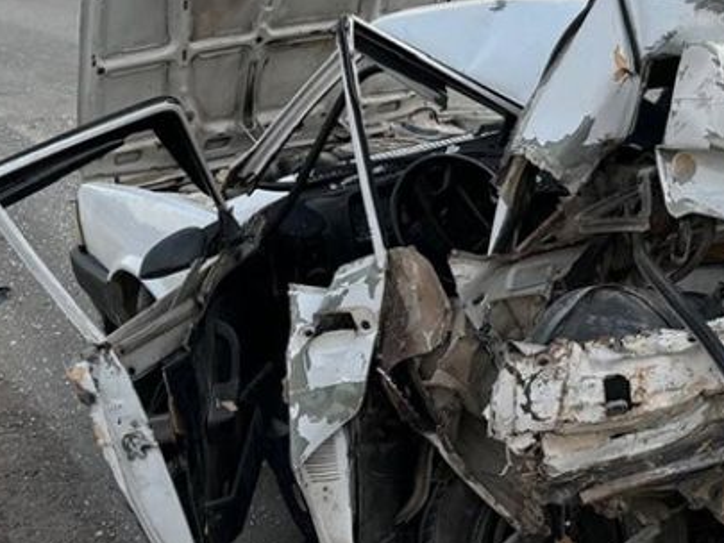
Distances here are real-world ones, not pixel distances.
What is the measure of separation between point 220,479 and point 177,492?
0.11 meters

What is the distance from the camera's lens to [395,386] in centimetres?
305

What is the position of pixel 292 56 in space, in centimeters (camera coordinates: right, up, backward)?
(-25, 80, -563)

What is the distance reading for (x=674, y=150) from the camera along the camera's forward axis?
2.85m

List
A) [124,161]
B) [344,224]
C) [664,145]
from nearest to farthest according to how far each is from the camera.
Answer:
[664,145]
[344,224]
[124,161]

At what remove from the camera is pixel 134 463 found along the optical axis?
3465mm

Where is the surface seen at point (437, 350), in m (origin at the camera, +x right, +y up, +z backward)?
(0.15, -0.16, -2.96)

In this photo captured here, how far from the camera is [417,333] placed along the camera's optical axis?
9.82 feet

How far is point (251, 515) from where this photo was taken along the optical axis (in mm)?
4353

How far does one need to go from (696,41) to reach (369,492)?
118 cm

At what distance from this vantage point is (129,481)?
3.48 meters

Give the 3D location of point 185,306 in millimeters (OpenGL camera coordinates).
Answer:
(-429, -88, -3777)

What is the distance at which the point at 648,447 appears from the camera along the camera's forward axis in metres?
2.64

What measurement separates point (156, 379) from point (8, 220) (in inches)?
25.1

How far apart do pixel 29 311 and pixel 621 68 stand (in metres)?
4.26

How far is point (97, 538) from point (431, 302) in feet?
5.61

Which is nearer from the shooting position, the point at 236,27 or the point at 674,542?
the point at 674,542

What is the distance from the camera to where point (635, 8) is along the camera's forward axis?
317 centimetres

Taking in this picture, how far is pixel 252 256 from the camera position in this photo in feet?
12.7

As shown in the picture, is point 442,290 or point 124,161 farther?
point 124,161

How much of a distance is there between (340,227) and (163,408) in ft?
2.44

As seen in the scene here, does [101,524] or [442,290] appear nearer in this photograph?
[442,290]

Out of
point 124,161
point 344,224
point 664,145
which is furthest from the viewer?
point 124,161
